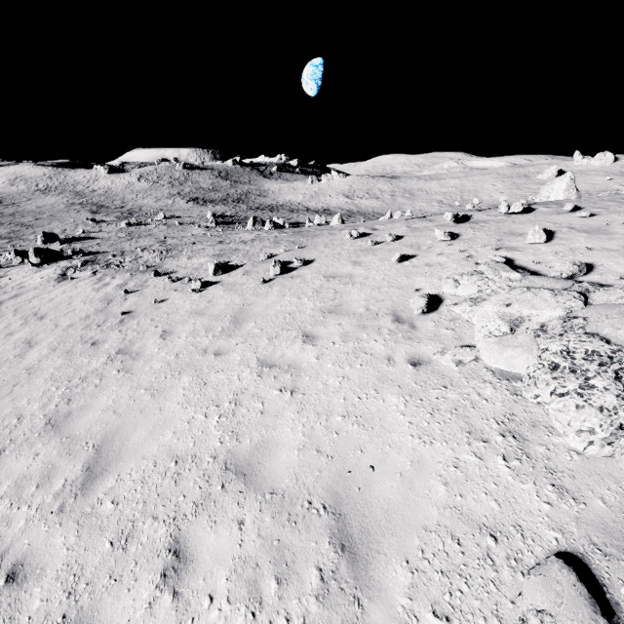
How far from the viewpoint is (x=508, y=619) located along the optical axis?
2611 millimetres

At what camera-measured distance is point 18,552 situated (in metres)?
3.97

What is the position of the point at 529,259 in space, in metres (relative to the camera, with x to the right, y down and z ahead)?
(5.26, -1.26, 7.53)

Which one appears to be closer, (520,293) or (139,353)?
(520,293)

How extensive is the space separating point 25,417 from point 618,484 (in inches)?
371

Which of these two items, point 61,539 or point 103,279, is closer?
point 61,539

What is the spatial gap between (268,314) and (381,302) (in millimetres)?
2910

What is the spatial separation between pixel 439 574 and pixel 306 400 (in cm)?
279

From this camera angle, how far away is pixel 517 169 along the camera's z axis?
72.8 m

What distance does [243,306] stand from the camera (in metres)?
8.95

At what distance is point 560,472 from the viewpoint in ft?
11.3

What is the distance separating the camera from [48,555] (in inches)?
152

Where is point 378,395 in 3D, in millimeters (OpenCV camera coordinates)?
(1057, 1319, 4938)

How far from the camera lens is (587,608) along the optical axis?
8.13 feet

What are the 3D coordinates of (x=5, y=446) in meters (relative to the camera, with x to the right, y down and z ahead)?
(-5.57, 2.44, 5.67)

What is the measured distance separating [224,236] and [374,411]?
74.0 ft

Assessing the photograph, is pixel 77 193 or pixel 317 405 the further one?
pixel 77 193

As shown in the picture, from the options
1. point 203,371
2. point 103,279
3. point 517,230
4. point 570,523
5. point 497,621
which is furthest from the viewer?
point 103,279

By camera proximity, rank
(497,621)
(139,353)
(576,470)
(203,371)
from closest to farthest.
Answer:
1. (497,621)
2. (576,470)
3. (203,371)
4. (139,353)

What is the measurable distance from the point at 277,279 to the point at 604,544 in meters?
9.02

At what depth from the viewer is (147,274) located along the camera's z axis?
14297mm

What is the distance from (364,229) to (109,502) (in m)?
12.8

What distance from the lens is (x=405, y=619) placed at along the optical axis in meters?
2.75
